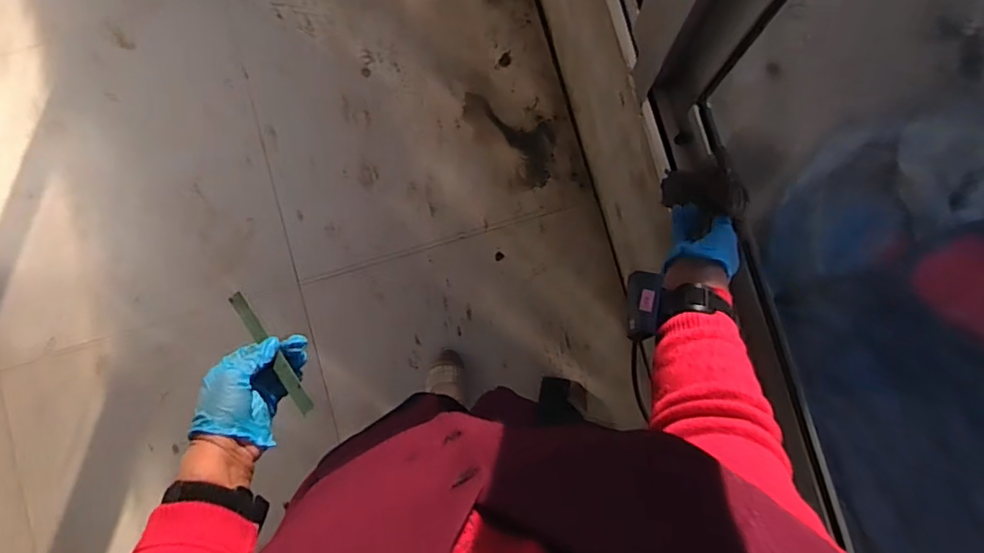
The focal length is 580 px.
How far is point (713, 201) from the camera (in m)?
0.69
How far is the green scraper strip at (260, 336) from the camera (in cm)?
57.4
